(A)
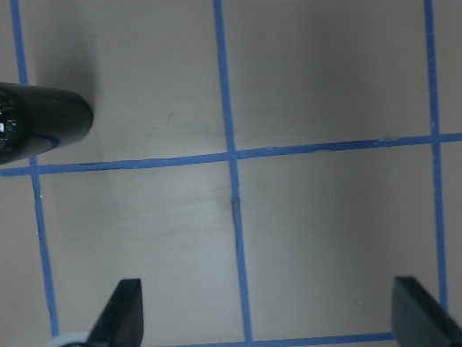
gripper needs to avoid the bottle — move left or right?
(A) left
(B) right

B

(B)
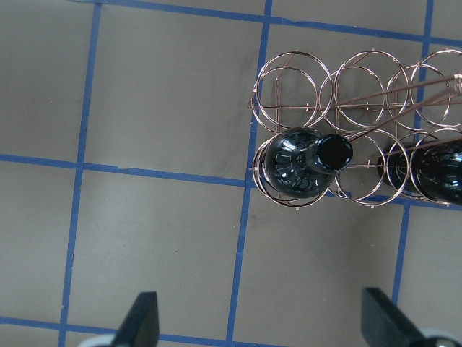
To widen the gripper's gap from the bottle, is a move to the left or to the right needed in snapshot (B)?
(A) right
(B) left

B

